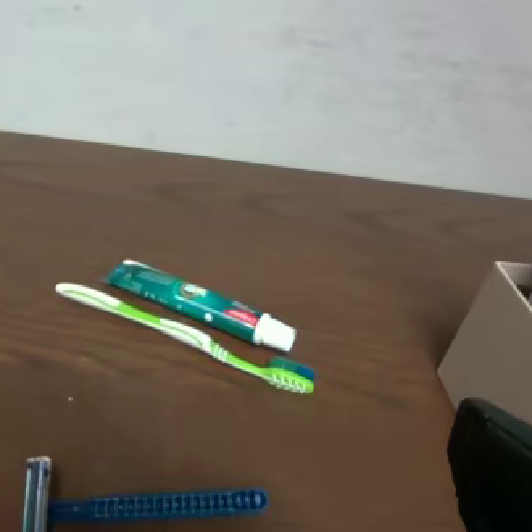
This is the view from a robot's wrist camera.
[request] With 40 centimeters more along my pointing direction, would I still be short of the green-white toothbrush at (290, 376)? Answer yes or no.
[reply] no
[request] In which direction and by how much should the end effector translate sideways to align with the green toothpaste tube in centimeters?
[reply] right 2.1 centimeters
[request] How far do I need to slide sideways to line up with the green-white toothbrush in centimeters?
[reply] right 6.3 centimeters
[request] How deep is the green toothpaste tube relative to the fingertips, in the gripper's pointing direction in centimeters?
[reply] 22.6 centimeters
